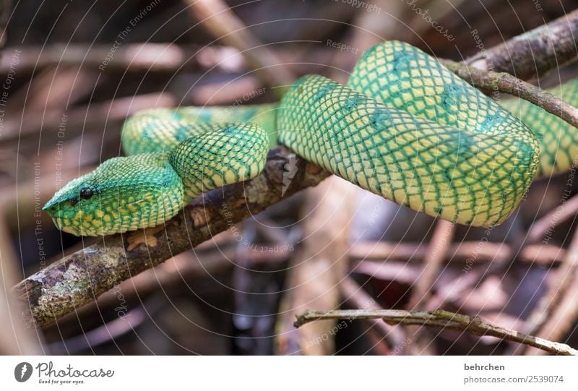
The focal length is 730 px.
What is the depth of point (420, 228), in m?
0.349
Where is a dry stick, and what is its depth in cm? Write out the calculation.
Position in the image: (158, 240)
Edges: (26, 305), (312, 164)
Span in pixels = √((312 - 26)² + (305 - 164)²) = 319 px
Actual span ≈ 10.5 cm
Distance = focal length · actual span / span in pixels = 730 · 10.5 / 319 = 24.0 cm
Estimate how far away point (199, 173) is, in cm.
23.9
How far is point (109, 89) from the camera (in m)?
0.305
